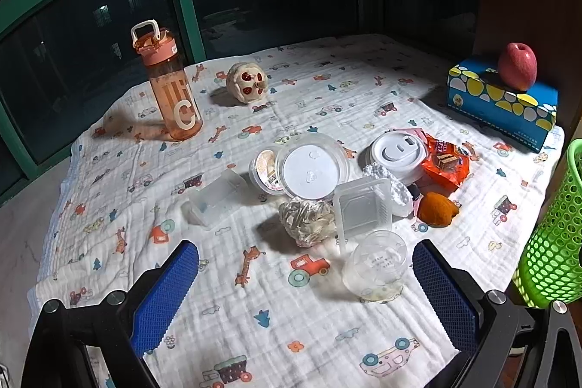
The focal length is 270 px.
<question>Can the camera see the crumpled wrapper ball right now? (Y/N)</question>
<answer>Y</answer>
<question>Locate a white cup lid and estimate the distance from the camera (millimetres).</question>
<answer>[397, 150], 353 millimeters</answer>
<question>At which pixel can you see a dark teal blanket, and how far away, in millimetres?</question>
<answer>I can't answer that: there isn't a dark teal blanket in the photo.</answer>
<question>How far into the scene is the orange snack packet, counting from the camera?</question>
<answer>310 millimeters</answer>
